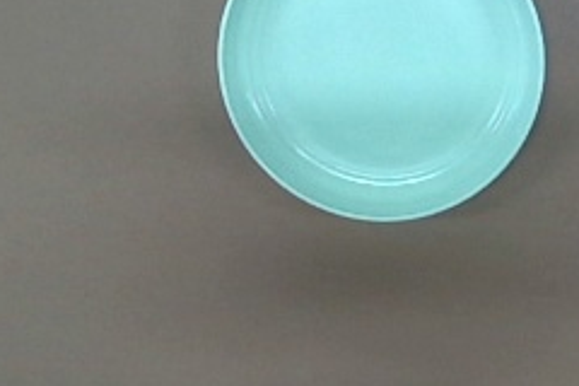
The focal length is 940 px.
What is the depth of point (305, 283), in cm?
63.7
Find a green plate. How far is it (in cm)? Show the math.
Pixel: (382, 56)
Opposite edges: (220, 60), (544, 60)
Size in the image = 544 - 220 = 324 px
Real size: about 19.7 cm
Depth = focal length * real size / size in the image = 940 * 19.7 / 324 = 57.2 cm
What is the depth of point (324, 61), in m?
0.59
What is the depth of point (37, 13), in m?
0.59
